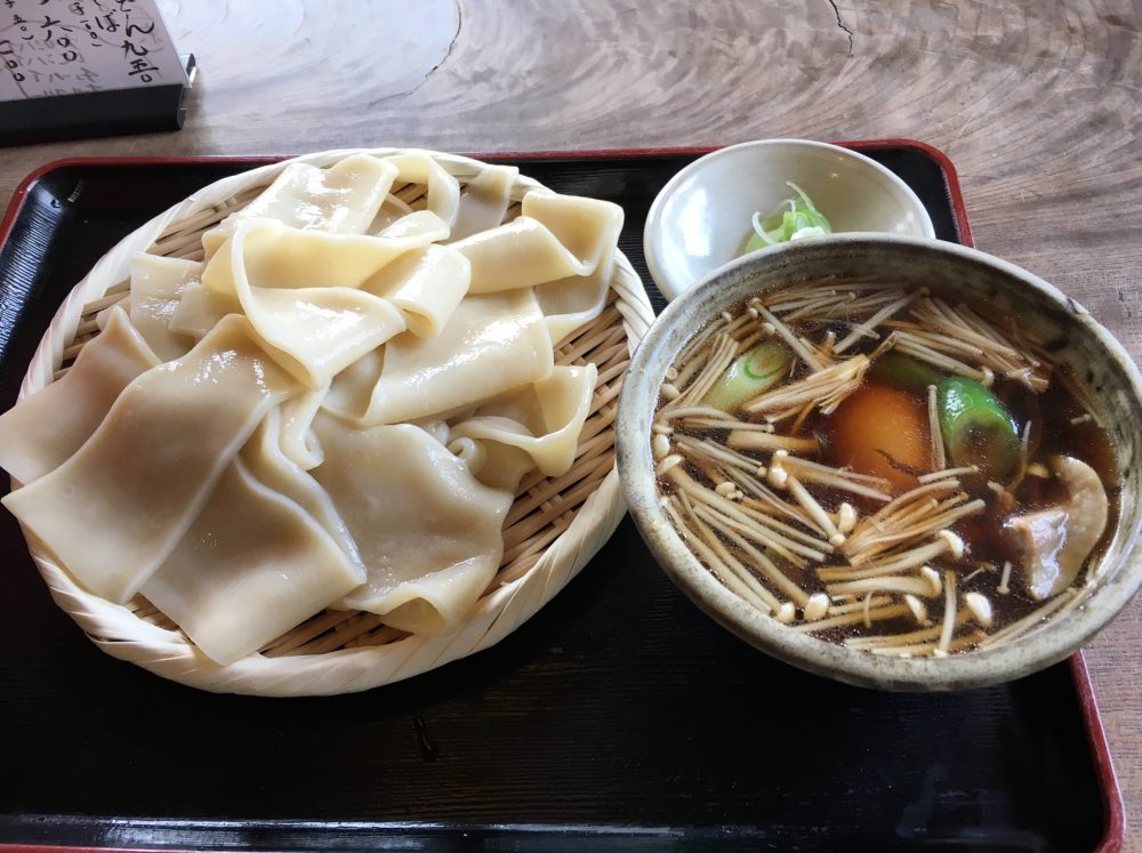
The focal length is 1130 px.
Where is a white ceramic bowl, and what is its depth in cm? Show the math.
Pixel: (760, 185)
Edges: (645, 228), (899, 178)
Size in the image = √((899 - 645)² + (228 - 178)²) = 259 px
Real size ≈ 11.3 cm
Depth = focal length × real size / size in the image = 1130 × 11.3 / 259 = 49.3 cm
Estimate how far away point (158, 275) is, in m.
0.458
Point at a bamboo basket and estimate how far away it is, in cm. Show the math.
Pixel: (361, 637)
Edges: (27, 537), (617, 491)
Size in the image = √((617 - 27)² + (537 - 491)²) = 592 px
Real size ≈ 20.9 cm
Depth = focal length × real size / size in the image = 1130 × 20.9 / 592 = 39.9 cm
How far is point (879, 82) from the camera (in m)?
0.632
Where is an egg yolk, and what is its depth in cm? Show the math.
Pixel: (882, 435)
Edges: (839, 405), (931, 468)
Size in the image = √((931 - 839)² + (468 - 405)²) = 112 px
Real size ≈ 3.6 cm
Depth = focal length × real size / size in the image = 1130 × 3.6 / 112 = 36.3 cm
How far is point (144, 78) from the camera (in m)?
0.622
